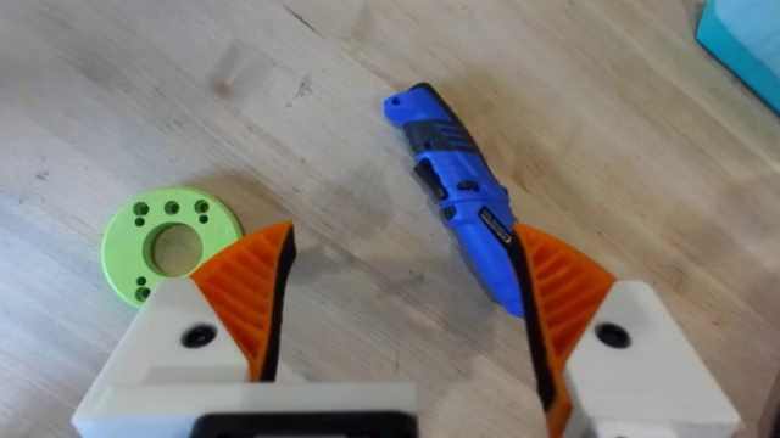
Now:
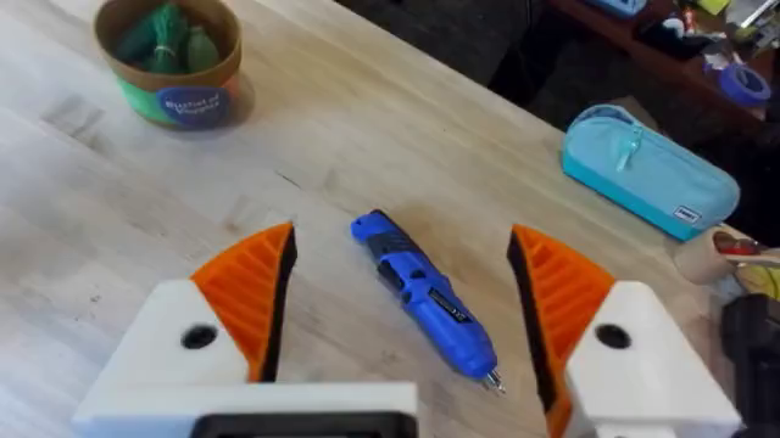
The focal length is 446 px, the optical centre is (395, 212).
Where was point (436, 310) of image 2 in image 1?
[486, 237]
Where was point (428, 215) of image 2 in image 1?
[492, 91]
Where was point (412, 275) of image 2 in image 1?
[460, 186]
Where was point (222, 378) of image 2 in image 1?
on the gripper
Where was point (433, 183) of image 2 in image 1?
[507, 41]
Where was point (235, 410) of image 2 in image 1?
on the gripper
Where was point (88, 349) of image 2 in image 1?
[42, 241]
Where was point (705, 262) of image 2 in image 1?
out of view
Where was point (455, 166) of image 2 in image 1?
[542, 16]
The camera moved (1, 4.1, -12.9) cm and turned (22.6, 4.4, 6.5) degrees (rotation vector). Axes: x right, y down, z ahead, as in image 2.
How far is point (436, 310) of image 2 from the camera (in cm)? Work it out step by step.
In image 1: (486, 237)
Lens distortion: small
Corrected for the turn = (486, 237) rotated by (-22.6, -4.4, -6.5) degrees = (471, 416)
Shift in y = 416 - 310 = 106 px
Pixels from centre = 416 - 212 = 204 px
Depth = (focal length × move down - pixels from centre × move ahead) / shift = (446 × 4.1 - 204 × (-12.9)) / 106 = (1828.6 - (-2631.6)) / 106 = 4460.2 / 106 = 42.1 cm
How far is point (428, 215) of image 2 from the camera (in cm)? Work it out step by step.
In image 1: (492, 91)
Lens distortion: small
Corrected for the turn = (492, 91) rotated by (-22.6, -4.4, -6.5) degrees = (450, 262)
Shift in y = 262 - 215 = 47 px
Pixels from centre = 262 - 212 = 50 px
Depth = (focal length × move down - pixels from centre × move ahead) / shift = (446 × 4.1 - 50 × (-12.9)) / 47 = (1828.6 - (-645)) / 47 = 2473.6 / 47 = 52.6 cm
